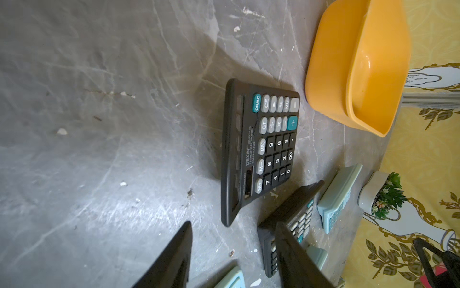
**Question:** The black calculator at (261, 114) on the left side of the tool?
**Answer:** No.

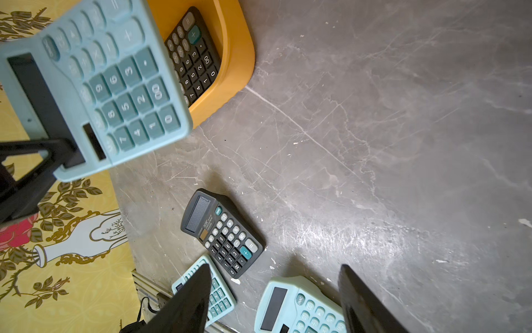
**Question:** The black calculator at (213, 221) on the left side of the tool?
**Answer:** Yes.

